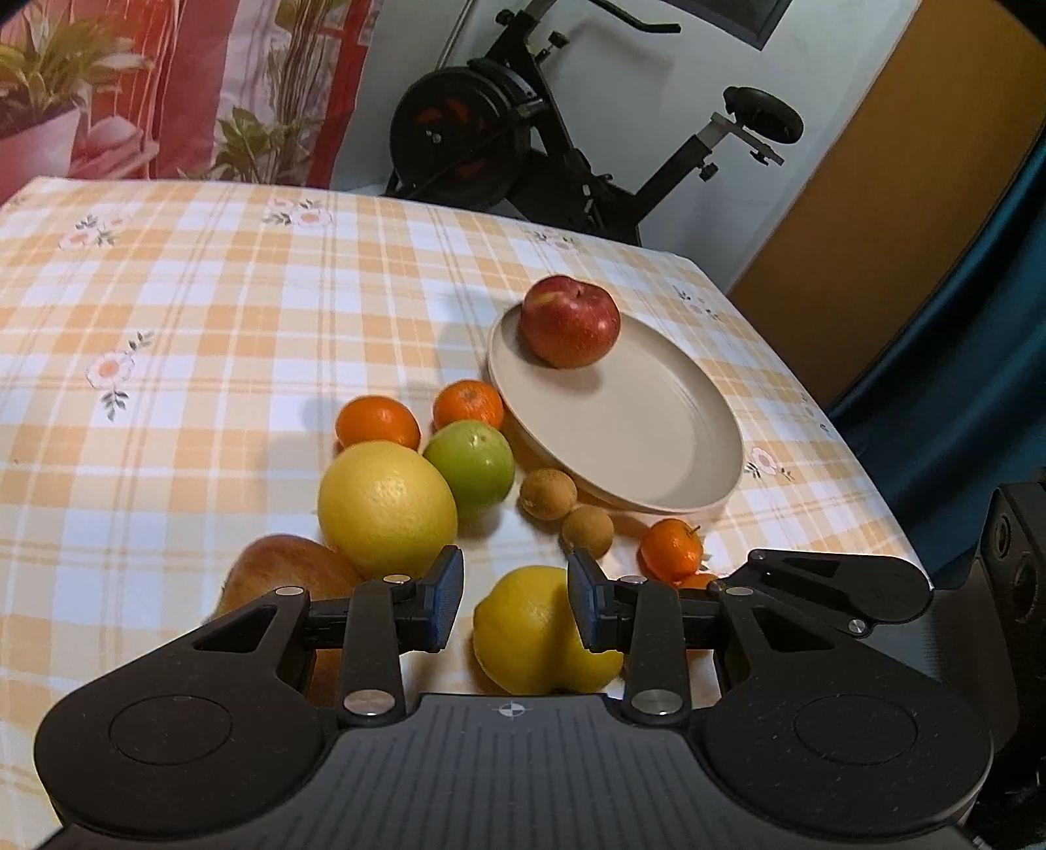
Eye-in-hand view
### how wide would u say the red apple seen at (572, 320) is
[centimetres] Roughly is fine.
6

